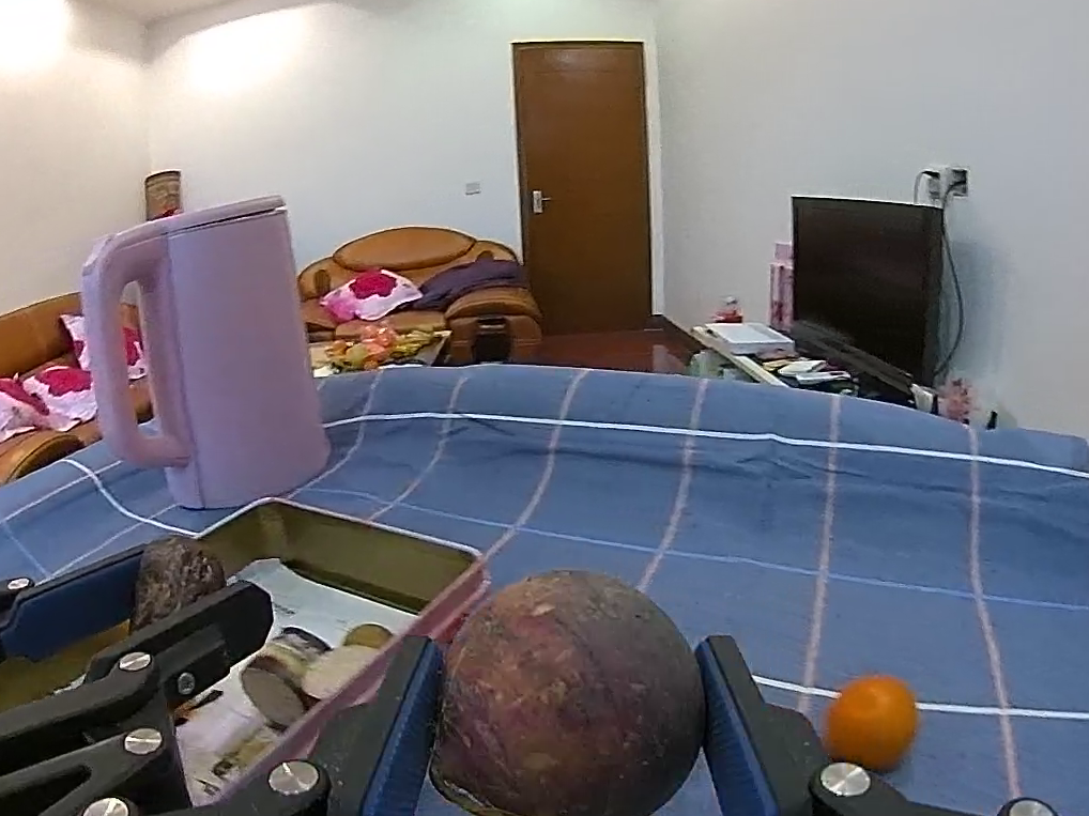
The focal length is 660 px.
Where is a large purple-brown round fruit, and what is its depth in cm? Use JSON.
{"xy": [569, 726], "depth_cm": 9.2}
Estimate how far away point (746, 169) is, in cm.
267.0
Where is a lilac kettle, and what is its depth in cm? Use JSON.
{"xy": [236, 432], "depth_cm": 42.3}
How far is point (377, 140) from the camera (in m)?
3.73
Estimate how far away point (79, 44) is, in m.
2.46
